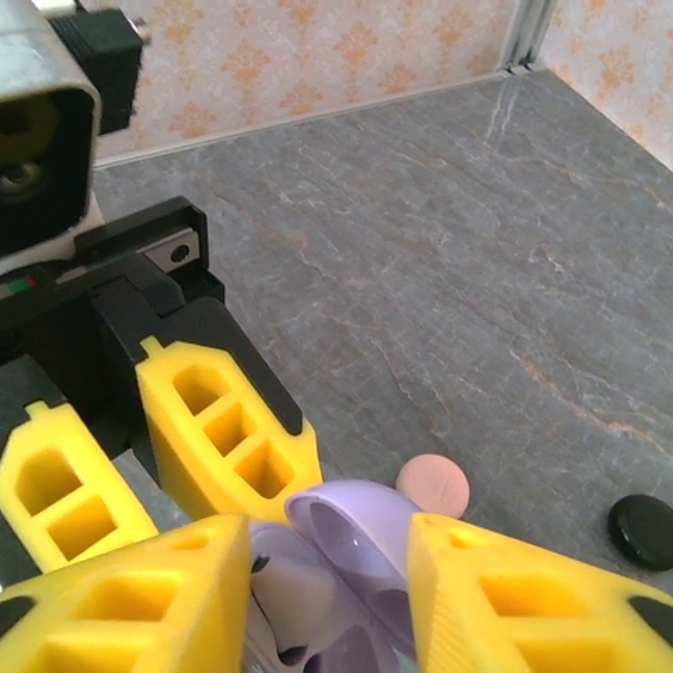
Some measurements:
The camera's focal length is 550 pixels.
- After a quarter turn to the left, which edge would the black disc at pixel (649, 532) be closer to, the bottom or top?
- top
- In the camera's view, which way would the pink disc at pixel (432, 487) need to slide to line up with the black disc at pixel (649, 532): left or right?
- right
